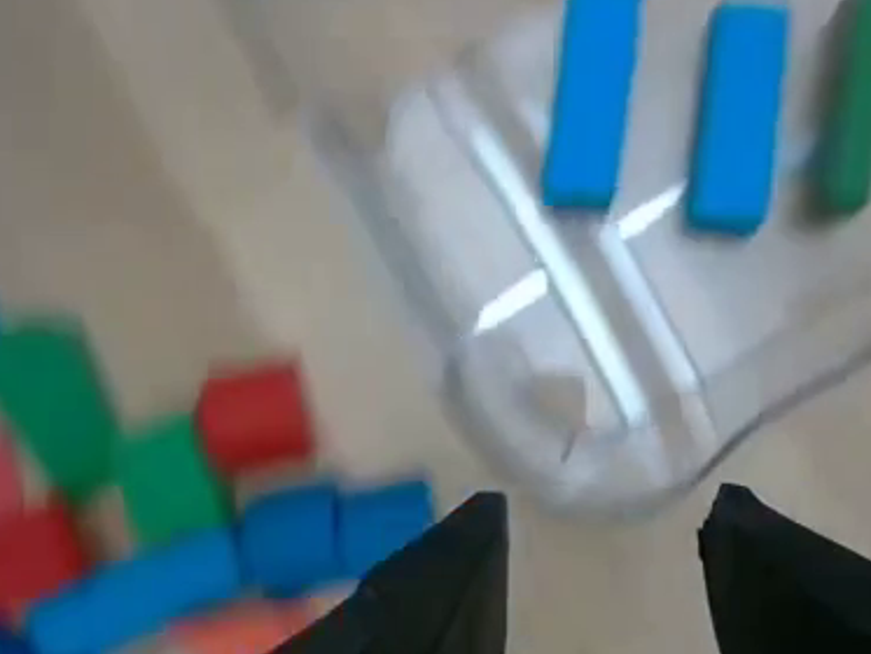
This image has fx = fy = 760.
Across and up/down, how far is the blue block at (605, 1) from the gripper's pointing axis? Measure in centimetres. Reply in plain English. Aligning the claw with the blue block at (605, 1) in the end effector's frame takes 1.1cm to the right and 8.7cm up.
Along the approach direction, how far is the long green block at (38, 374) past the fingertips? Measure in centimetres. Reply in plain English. Along where the gripper points, the separation between its tips and the long green block at (38, 374) is 14.0cm.
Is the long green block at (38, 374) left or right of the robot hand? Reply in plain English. For alignment with the long green block at (38, 374), the direction of travel is left.
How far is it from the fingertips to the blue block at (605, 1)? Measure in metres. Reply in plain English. Measured at the fingertips, my distance to the blue block at (605, 1) is 0.198m.
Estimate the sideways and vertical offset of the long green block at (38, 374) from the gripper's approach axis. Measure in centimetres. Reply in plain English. To center the long green block at (38, 374) on the tool axis, the gripper moves 17.8cm to the left and 2.9cm down.
